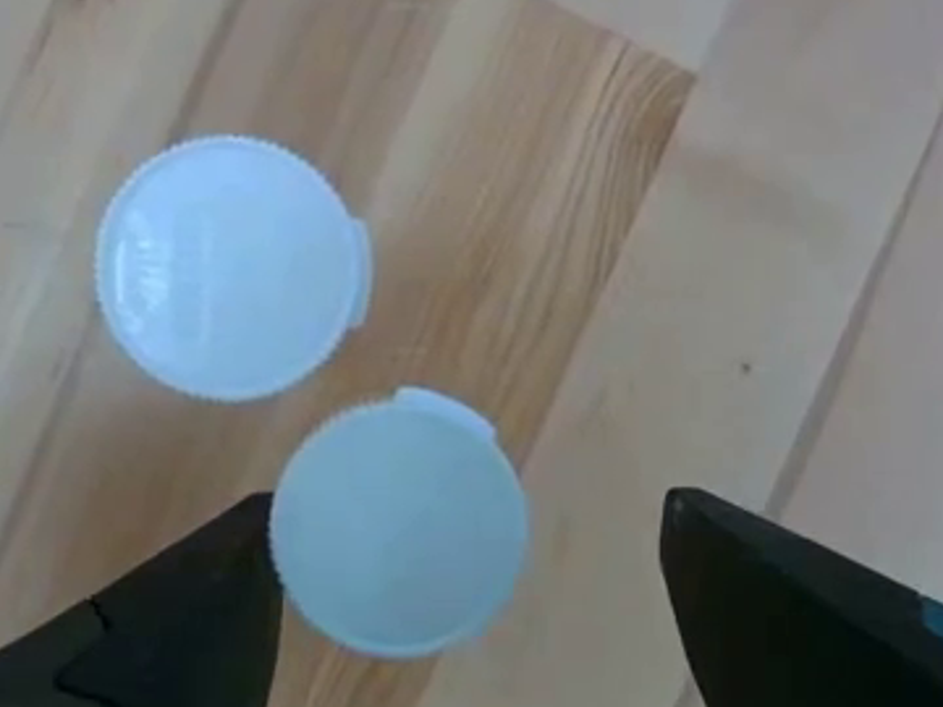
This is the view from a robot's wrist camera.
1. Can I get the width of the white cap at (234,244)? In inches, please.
1.0 inches or so.
